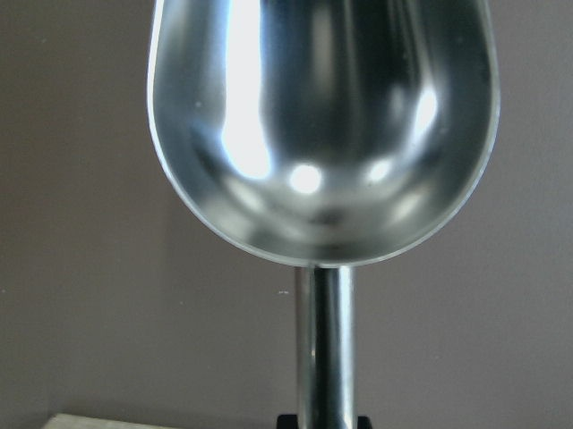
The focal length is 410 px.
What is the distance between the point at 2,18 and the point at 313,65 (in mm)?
189

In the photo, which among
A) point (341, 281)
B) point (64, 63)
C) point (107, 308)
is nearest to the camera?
point (341, 281)

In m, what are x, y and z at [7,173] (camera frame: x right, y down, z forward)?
(-0.153, -0.022, 0.226)

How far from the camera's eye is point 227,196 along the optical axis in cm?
12.2

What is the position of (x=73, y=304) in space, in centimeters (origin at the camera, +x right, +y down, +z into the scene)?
(-12.2, 5.2, 23.6)

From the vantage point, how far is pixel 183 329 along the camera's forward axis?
237 mm

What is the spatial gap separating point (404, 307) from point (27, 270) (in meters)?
0.214

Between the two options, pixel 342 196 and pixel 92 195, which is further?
pixel 92 195

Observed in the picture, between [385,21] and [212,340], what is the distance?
188 millimetres

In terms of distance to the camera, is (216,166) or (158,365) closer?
(216,166)

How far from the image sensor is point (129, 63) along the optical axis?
0.215 meters

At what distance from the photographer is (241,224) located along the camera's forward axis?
0.119 m

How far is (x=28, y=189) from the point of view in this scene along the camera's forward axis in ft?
0.744

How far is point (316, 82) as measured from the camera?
4.85 inches

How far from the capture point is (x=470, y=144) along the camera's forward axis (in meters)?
0.125

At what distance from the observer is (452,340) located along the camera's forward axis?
0.234 metres

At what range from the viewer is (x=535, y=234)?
8.79 inches

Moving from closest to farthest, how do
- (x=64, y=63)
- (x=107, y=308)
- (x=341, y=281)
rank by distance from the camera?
(x=341, y=281) < (x=64, y=63) < (x=107, y=308)

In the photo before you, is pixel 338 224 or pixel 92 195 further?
pixel 92 195

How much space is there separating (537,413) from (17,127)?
1.094 feet

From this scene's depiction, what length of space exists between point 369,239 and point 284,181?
0.031 m

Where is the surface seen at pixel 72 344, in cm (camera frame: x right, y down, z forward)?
(-12.5, 7.6, 24.0)

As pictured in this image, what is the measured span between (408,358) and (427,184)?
0.480 ft
